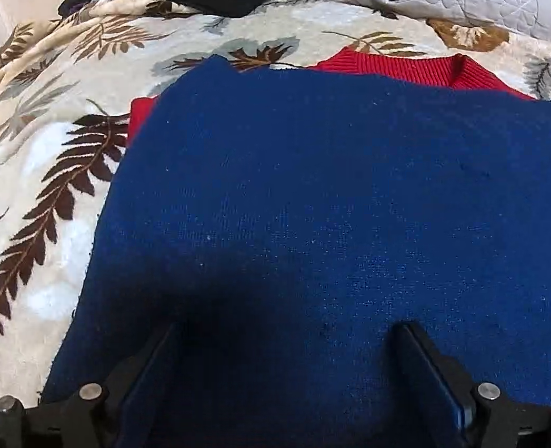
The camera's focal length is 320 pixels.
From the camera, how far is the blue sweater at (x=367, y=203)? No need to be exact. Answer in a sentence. The distance from the camera to the blue sweater at (x=367, y=203) is 5 inches.
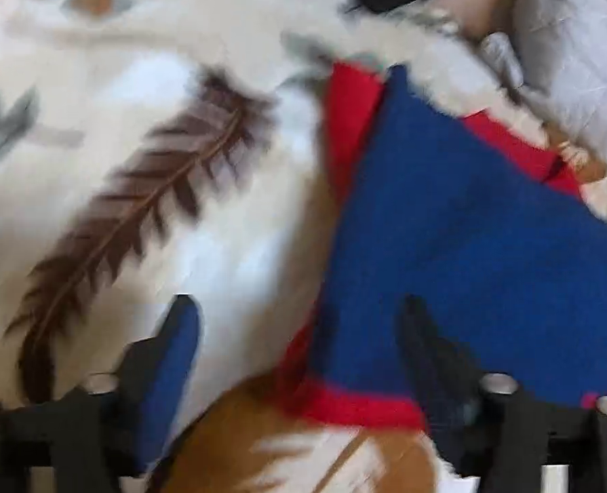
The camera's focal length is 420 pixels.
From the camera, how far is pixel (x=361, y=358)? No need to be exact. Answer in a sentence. The distance from the camera to pixel (x=361, y=358) is 7 inches.
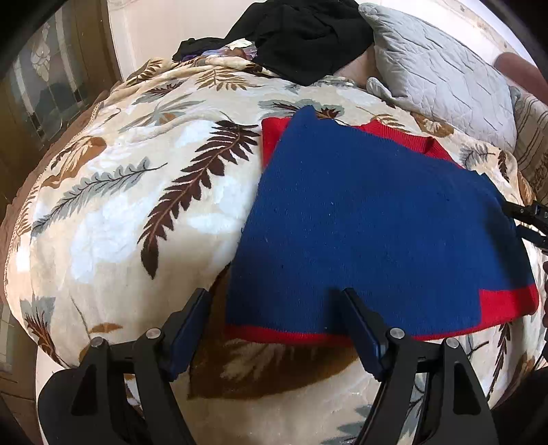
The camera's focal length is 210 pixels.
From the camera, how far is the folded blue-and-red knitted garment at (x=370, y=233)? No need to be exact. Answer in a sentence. The distance from the camera to the folded blue-and-red knitted garment at (x=370, y=233) is 6 inches.
